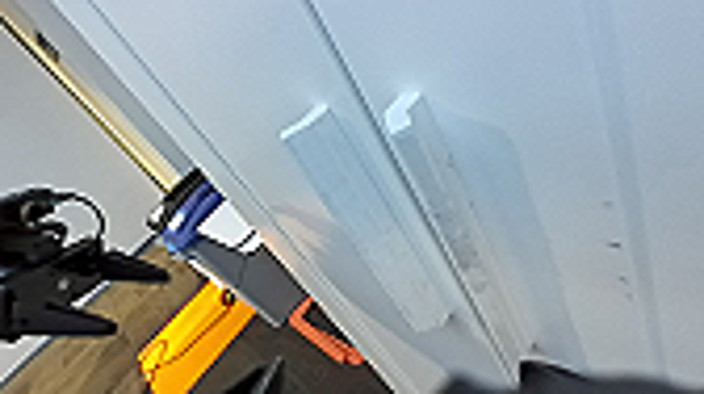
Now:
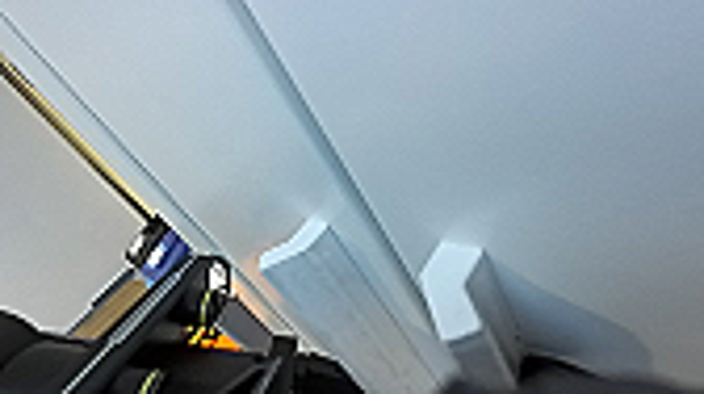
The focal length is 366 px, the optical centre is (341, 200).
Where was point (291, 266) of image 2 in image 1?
[304, 135]
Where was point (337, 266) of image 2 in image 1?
[332, 138]
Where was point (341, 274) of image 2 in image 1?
[335, 145]
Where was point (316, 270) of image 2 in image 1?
[318, 140]
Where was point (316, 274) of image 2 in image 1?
[318, 144]
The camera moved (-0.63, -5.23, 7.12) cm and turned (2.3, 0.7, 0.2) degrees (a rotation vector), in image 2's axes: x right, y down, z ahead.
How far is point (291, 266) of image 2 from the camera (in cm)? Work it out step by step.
In image 1: (304, 135)
Lens distortion: small
With the camera's turn undone = (304, 135) rotated by (-2.3, -0.7, -0.2) degrees = (300, 150)
Disparity in y = 150 - 266 = -116 px
Pixels from centre = 150 - 200 = -50 px
Depth = (focal length · move down - pixels from centre · move ahead) / disparity = (366 · (-5.23) - (-50) · 7.12) / (-116) = (-1914.18 - (-356)) / (-116) = -1558.18 / (-116) = 13.4 cm
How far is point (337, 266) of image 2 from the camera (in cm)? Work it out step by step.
In image 1: (332, 138)
Lens distortion: small
With the camera's turn undone = (332, 138) rotated by (-2.3, -0.7, -0.2) degrees = (327, 153)
Disparity in y = 153 - 266 = -113 px
Pixels from centre = 153 - 200 = -47 px
Depth = (focal length · move down - pixels from centre · move ahead) / disparity = (366 · (-5.23) - (-47) · 7.12) / (-113) = (-1914.18 - (-334.64)) / (-113) = -1579.54 / (-113) = 14.0 cm
